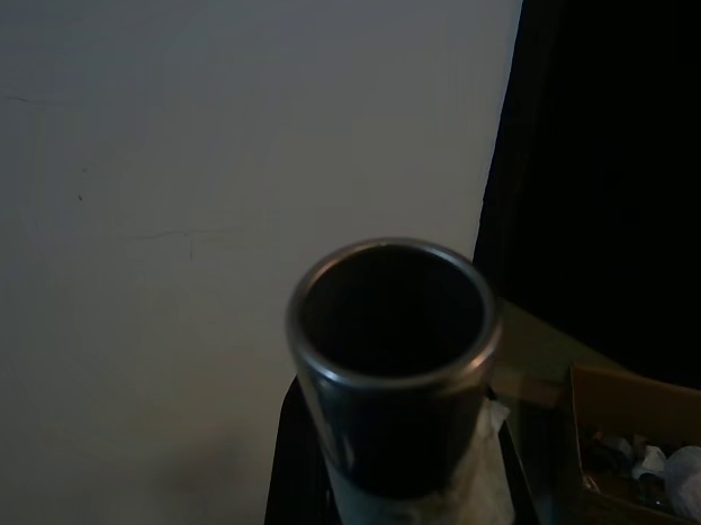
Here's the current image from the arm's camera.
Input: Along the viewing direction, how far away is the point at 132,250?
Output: about 13.3 inches
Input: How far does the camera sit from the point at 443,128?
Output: about 13.9 inches
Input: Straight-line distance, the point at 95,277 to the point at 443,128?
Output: about 11.5 inches
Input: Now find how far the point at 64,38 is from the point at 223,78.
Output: about 3.6 inches
